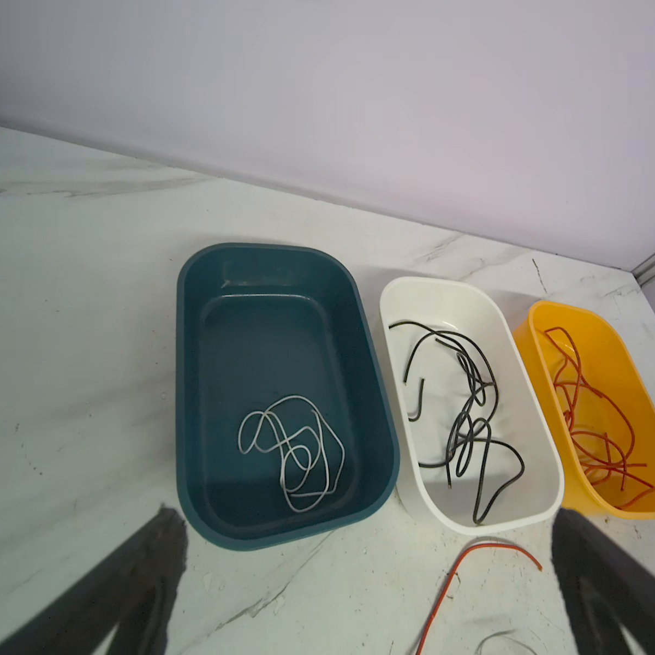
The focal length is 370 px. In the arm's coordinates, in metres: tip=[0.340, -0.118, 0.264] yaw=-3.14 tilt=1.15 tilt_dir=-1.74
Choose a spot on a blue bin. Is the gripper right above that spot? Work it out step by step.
Blue bin: pixel (271, 326)
Where the gripper would land: (255, 594)
Offset right in the picture ≈ -0.025 m (measured parallel to the ground, though from here the point appears right of the landing spot)
Offset up in the picture ≈ 0.216 m
Picture right, in the arm's axes = (cos(yaw), sin(yaw)) = (cos(-3.14), sin(-3.14)) = (-1.000, -0.002)
Picture up, in the arm's axes = (-sin(yaw), cos(yaw)) = (0.002, -1.000)
Move = offset right * picture right + offset up * picture up = -0.025 * (-1.000, -0.002) + 0.216 * (0.002, -1.000) = (0.025, -0.216) m
Goal = tip + move = (0.340, -0.118) + (0.025, -0.216) = (0.365, -0.334) m
Length of the move = sqrt(0.025^2 + (-0.216)^2) = 0.217 m
Lined up (within 0.02 m)? 0.217 >= 0.02, so no
